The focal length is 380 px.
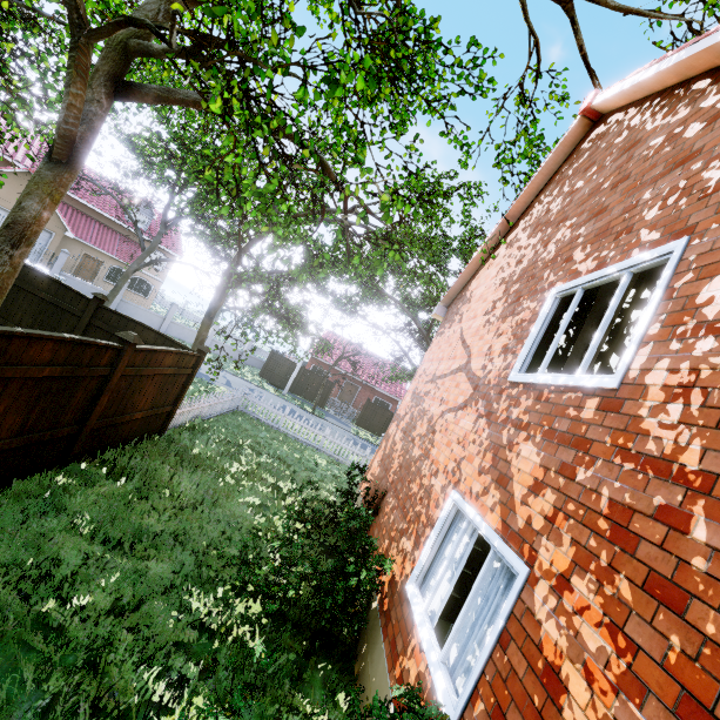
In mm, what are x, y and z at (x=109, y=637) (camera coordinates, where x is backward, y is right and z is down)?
(-3796, -2530, 2807)

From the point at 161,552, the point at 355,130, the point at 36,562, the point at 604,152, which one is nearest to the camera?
the point at 36,562

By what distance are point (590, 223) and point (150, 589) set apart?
287 inches

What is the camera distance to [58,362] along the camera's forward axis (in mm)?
4913

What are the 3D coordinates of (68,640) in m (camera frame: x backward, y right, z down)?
(-3.65, -2.83, 2.73)

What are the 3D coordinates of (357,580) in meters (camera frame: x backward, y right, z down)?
(-4.97, -0.03, 2.94)

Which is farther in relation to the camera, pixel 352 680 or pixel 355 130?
pixel 355 130

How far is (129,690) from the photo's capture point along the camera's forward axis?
341cm

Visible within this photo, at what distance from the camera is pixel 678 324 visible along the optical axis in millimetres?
2756

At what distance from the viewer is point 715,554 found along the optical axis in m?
1.83

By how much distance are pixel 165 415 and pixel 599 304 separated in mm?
9302

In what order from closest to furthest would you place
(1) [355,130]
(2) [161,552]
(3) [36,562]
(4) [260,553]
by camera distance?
(3) [36,562]
(2) [161,552]
(4) [260,553]
(1) [355,130]

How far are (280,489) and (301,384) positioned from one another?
72.5ft

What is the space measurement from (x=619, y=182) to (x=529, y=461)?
12.5 ft

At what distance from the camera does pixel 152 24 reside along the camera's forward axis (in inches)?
189

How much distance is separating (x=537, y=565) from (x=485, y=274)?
746cm

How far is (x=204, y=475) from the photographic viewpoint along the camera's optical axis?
317 inches

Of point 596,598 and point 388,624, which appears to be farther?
point 388,624

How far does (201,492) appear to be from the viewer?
286 inches

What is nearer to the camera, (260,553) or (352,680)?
(352,680)

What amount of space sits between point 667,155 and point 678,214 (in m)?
1.17

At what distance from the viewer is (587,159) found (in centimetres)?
631

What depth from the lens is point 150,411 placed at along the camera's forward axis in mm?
8229
